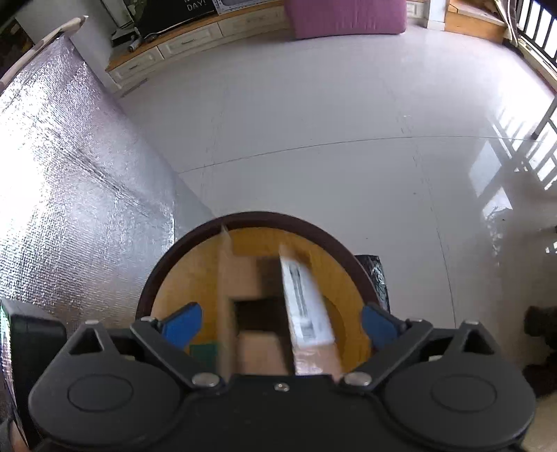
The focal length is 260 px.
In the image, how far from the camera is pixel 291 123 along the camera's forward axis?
96.8cm

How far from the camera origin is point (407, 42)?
1.085 metres

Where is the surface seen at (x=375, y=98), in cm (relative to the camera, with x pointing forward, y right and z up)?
(94.3, 38.6, 61.2)

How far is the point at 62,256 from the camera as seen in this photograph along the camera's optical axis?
22.8 centimetres

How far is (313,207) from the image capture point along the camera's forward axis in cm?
82.0

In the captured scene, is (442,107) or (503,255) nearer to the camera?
(503,255)

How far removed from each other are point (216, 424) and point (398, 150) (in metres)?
0.968

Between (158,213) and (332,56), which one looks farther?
(332,56)

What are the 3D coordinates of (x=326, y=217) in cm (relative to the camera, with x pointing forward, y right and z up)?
(79.9, 12.9, 7.3)

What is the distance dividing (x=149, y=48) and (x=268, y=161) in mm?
1466

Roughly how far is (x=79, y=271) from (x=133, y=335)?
0.273m

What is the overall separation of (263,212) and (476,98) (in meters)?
1.324

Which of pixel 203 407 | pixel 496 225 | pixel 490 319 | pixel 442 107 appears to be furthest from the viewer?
pixel 442 107

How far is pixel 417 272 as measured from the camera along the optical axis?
0.682m

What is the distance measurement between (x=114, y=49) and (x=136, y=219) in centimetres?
216.2

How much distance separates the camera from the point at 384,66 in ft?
3.336

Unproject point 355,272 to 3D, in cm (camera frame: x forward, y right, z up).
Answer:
(21.5, 6.0, -2.7)

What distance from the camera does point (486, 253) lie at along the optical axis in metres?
0.647

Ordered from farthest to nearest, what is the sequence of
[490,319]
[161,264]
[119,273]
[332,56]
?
[332,56] > [490,319] > [119,273] > [161,264]

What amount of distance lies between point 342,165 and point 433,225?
367 millimetres

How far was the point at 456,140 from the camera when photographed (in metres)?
0.802

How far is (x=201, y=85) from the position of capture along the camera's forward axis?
4.026ft

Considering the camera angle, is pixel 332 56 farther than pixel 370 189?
Yes
